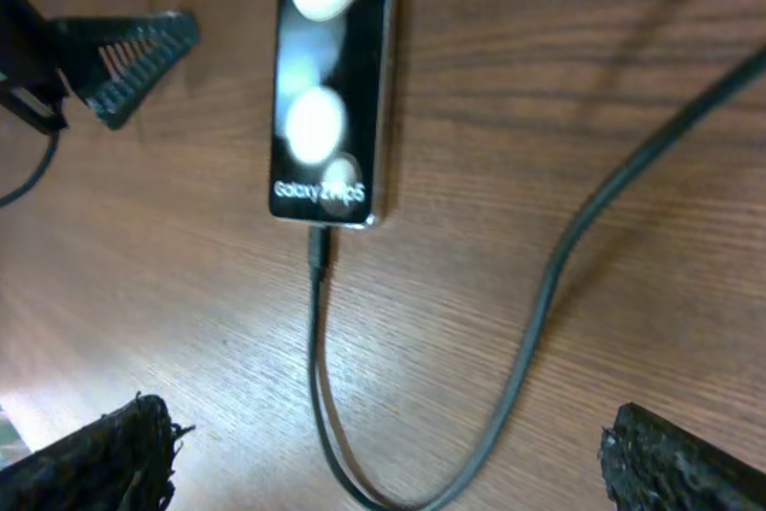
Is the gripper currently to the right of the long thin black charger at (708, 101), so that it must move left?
nope
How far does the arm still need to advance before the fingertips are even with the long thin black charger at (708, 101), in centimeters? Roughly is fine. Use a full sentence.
Looking down the gripper's axis, the fingertips are behind the long thin black charger at (708, 101) by 5 centimeters.
